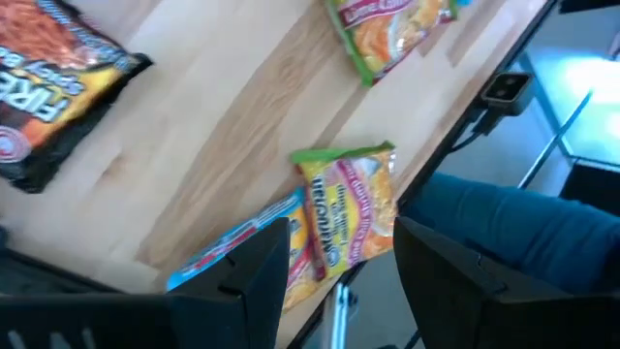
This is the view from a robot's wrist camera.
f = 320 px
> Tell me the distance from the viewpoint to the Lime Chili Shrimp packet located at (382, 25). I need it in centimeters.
28.7 cm
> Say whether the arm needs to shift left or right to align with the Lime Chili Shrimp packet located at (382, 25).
Right
